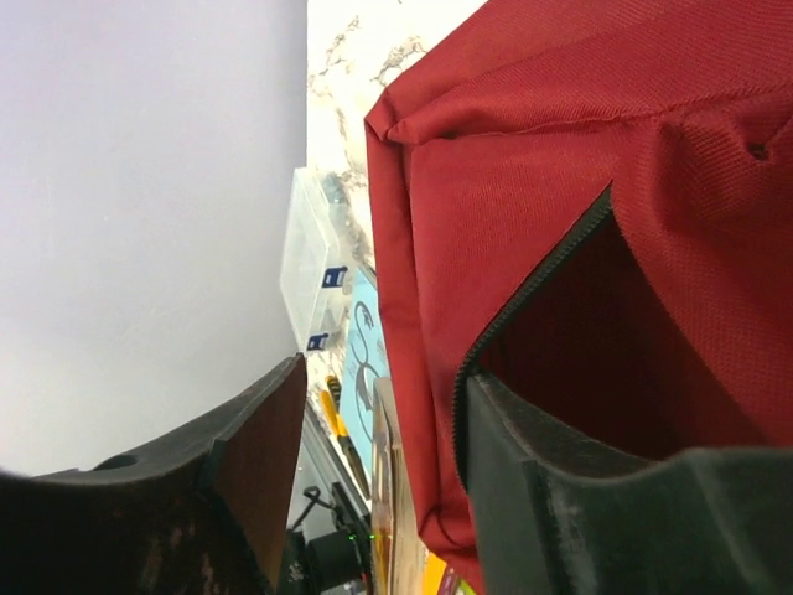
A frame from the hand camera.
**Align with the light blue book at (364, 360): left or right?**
Left.

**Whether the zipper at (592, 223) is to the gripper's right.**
Yes.

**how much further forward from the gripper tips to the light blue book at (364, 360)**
200mm.

